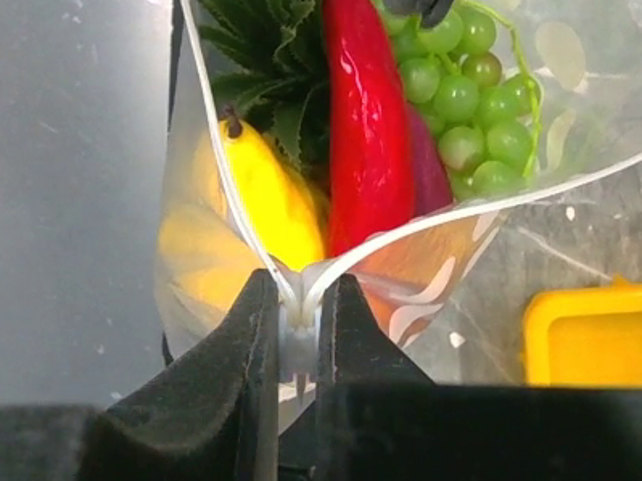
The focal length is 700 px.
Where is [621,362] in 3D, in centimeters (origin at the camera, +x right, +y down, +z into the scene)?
(19.0, 7.7, 44.0)

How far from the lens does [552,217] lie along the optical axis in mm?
427

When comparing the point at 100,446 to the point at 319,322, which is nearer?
the point at 100,446

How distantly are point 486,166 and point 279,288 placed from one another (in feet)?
0.558

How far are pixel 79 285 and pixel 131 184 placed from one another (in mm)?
77

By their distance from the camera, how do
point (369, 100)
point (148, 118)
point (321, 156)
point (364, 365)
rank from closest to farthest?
point (364, 365) < point (369, 100) < point (321, 156) < point (148, 118)

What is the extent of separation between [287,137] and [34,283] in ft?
0.935

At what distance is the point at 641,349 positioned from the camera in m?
0.437

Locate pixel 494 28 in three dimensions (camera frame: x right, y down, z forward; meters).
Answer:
(0.072, -0.088, 0.282)

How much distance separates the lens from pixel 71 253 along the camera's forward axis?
0.457 metres

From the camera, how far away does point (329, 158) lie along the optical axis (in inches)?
10.15

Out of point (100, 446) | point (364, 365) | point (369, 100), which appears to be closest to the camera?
point (100, 446)

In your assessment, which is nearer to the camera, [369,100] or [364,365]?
[364,365]

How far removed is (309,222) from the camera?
9.94 inches

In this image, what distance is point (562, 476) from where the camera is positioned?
0.104 ft

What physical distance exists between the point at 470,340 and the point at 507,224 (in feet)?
0.256

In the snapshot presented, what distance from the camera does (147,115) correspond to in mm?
434

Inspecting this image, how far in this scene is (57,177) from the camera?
1.469 feet

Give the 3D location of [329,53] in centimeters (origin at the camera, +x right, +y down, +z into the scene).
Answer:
(0.3, -6.6, 24.2)

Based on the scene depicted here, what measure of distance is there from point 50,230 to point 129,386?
11.5cm

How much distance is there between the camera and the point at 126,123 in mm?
437

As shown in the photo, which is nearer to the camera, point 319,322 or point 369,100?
point 319,322

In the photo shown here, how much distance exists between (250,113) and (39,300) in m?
0.279
